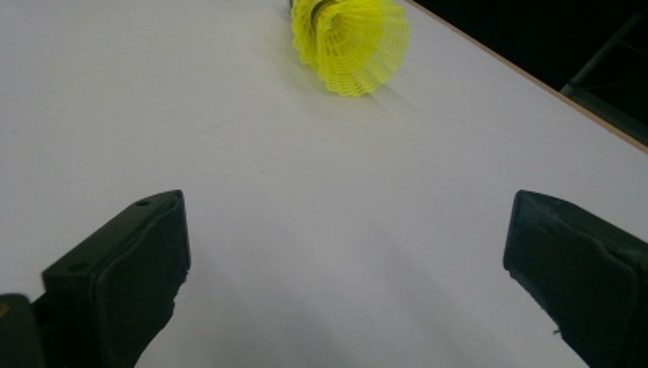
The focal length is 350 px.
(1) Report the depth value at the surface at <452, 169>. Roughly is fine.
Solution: It's roughly 0.22 m from the lens.
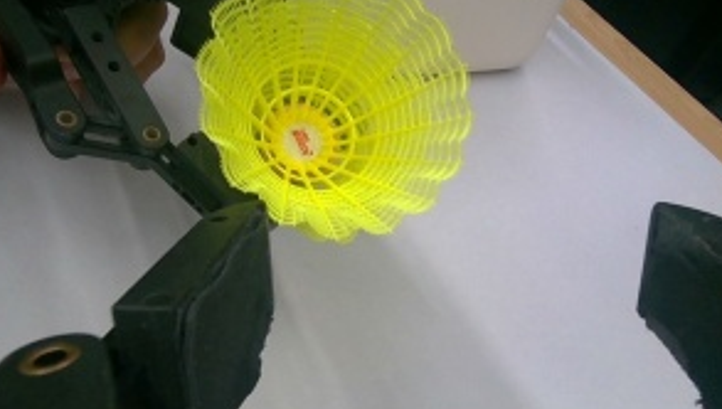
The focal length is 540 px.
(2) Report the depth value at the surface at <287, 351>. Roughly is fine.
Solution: It's roughly 0.22 m from the lens.
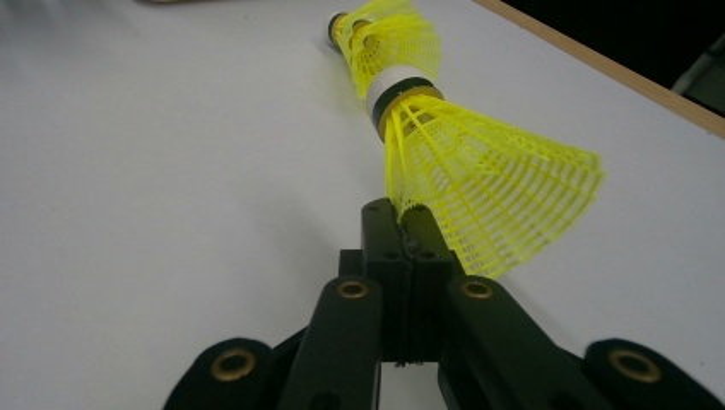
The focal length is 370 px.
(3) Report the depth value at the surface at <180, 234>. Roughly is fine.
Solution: It's roughly 0.18 m from the lens.
